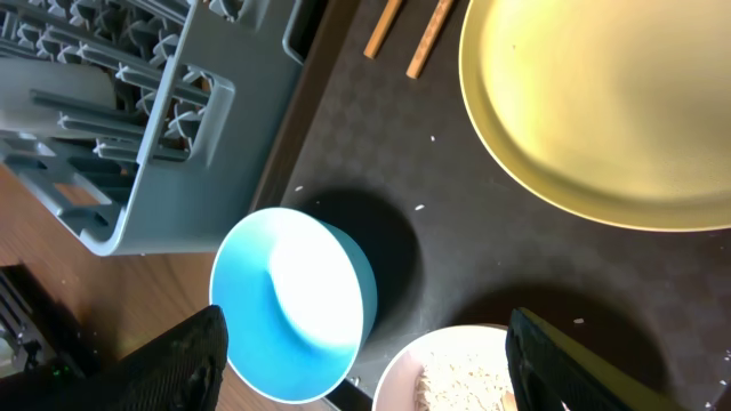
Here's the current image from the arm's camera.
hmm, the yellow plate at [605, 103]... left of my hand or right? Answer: right
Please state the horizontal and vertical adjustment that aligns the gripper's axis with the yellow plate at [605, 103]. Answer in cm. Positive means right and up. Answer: [12.6, 4.0]
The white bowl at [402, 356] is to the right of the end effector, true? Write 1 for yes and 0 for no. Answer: 1
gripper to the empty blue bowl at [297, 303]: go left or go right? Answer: left
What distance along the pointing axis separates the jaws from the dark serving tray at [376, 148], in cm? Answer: 17.3
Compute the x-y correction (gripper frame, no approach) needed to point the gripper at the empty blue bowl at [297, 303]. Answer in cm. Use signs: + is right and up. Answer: [-4.9, -11.0]
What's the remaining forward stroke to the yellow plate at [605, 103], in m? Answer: 0.124
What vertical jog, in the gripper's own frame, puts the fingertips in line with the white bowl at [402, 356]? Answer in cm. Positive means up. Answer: -8.4
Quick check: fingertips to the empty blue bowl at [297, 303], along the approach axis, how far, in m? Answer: 0.148
